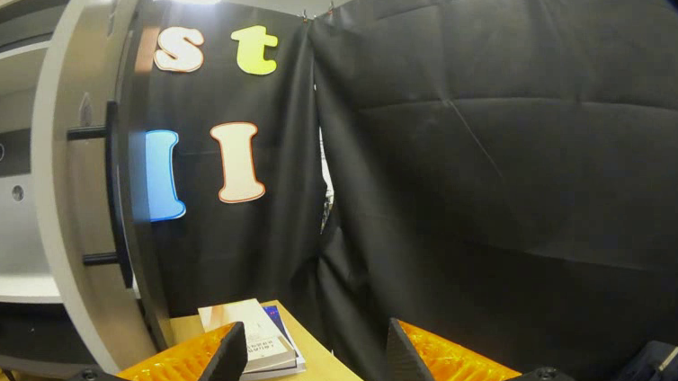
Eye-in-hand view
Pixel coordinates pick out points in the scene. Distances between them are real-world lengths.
What distance is there between the spot at <477, 313> and the spot at <215, 141>? -> 40.4 inches.
Range to the spot at <477, 313>? -> 25.2 inches.
The spot at <400, 148> is it farther from camera than the spot at <108, 377>? -> Yes.
Which is nearer to the camera, would you say: the spot at <227, 57> or the spot at <315, 314>? -> The spot at <227, 57>.
Could you work out the distance between the spot at <400, 148> and the spot at <332, 215>? -> 18.3 inches.
